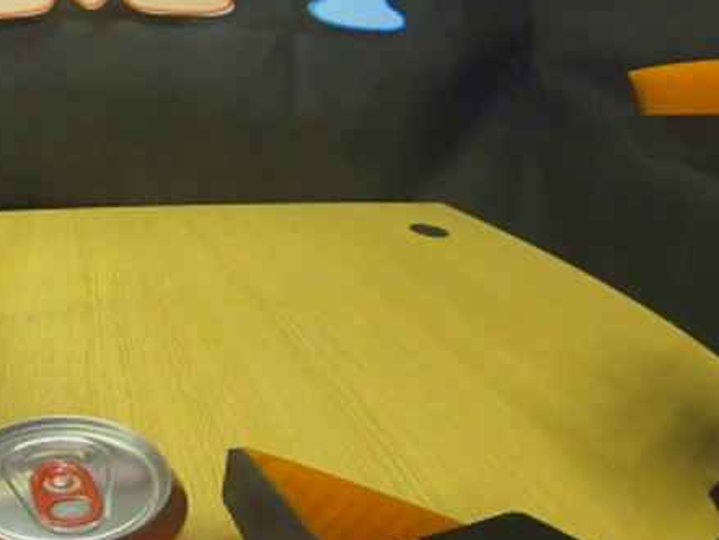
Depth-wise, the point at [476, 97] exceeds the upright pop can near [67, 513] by 28 inches.
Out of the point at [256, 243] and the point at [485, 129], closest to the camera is the point at [256, 243].
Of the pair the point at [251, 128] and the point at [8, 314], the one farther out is the point at [251, 128].
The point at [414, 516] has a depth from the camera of 5 inches.
